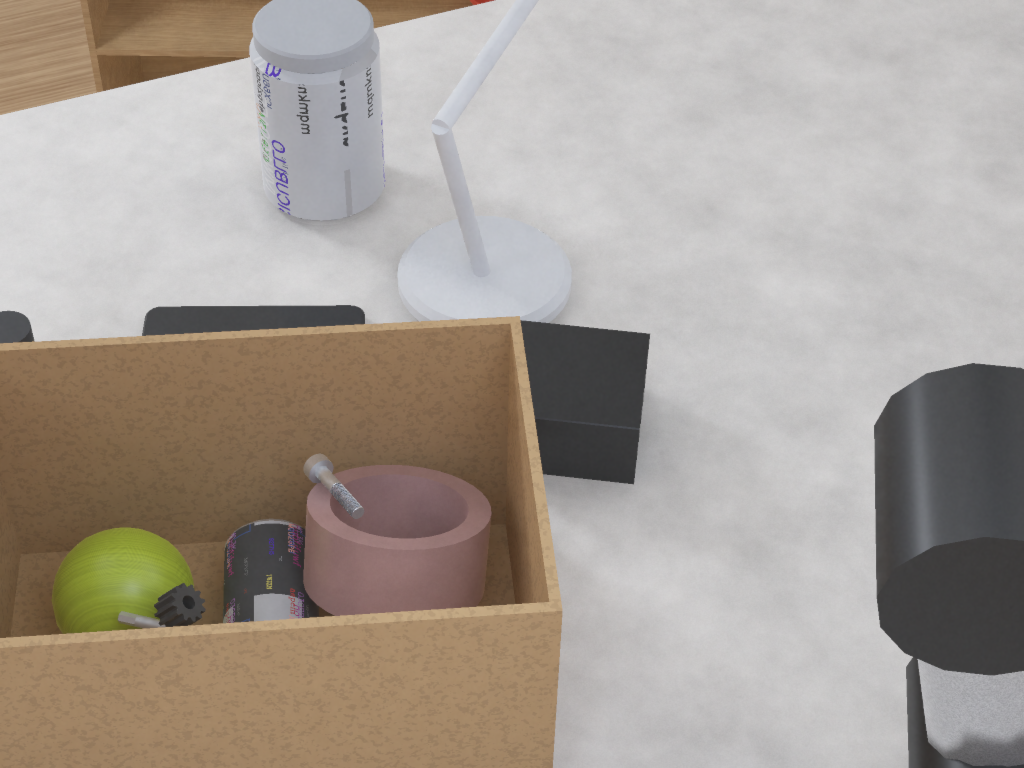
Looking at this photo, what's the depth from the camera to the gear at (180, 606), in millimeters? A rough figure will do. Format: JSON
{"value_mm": 917}
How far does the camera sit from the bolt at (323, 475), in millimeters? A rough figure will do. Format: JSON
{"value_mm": 973}
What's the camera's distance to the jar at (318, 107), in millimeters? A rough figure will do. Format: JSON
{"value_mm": 1196}
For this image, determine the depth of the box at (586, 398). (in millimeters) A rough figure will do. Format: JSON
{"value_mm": 1083}
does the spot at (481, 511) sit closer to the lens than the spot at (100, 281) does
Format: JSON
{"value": true}
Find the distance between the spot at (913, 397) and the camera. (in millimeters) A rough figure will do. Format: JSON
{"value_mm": 706}
